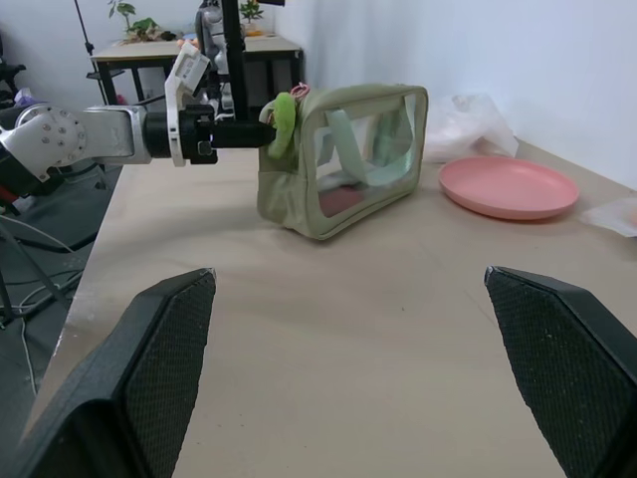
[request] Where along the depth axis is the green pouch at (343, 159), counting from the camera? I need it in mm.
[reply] 472 mm
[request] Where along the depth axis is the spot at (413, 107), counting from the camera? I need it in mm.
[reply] 527 mm
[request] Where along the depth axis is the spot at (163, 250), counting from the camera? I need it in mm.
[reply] 462 mm
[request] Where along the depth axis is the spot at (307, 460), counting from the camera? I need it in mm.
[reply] 252 mm
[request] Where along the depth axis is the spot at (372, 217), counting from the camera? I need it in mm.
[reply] 525 mm
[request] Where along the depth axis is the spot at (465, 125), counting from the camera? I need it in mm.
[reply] 704 mm
